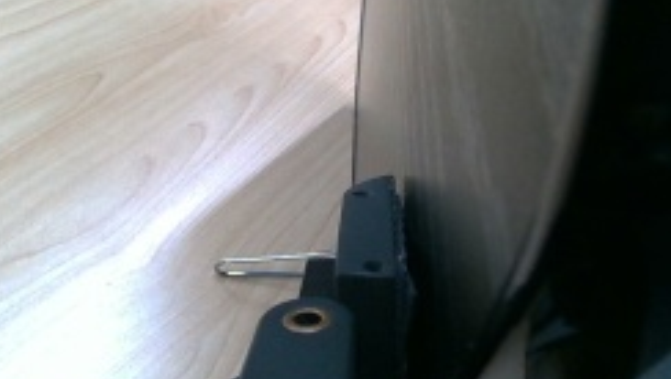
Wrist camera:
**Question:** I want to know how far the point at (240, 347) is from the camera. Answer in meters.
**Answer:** 0.299 m

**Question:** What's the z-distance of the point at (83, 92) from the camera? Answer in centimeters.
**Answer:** 35.6 cm

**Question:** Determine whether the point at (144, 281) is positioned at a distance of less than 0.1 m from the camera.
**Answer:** No

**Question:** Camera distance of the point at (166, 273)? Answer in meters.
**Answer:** 0.308 m

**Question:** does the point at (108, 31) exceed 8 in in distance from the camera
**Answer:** Yes

